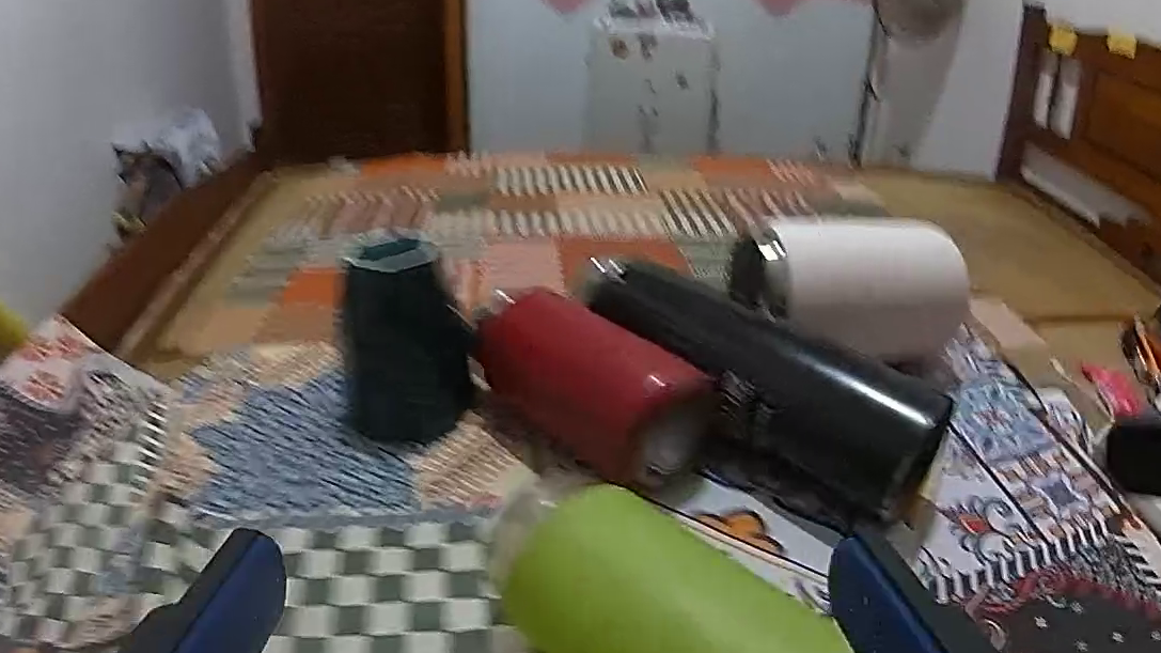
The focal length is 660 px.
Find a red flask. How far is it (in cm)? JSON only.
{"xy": [631, 408], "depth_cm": 25.4}
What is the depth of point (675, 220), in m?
1.057
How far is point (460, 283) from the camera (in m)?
0.862
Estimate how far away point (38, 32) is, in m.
1.072
